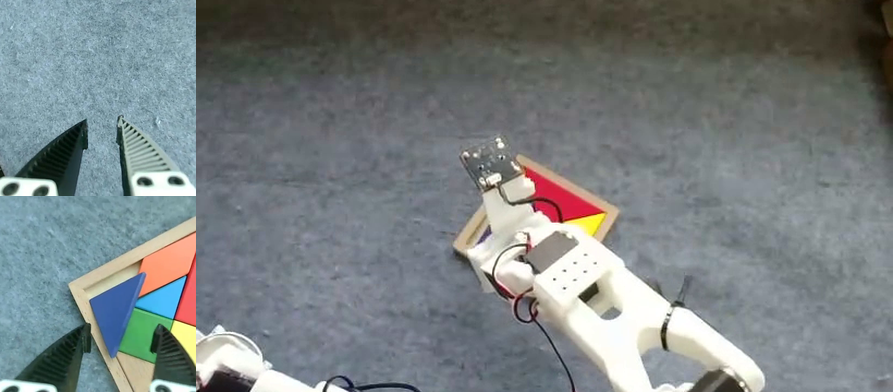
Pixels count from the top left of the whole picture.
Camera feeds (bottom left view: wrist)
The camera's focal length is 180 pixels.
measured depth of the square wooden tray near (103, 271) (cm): 14.3
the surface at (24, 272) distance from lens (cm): 16.0
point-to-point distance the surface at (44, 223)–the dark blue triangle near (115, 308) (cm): 9.5
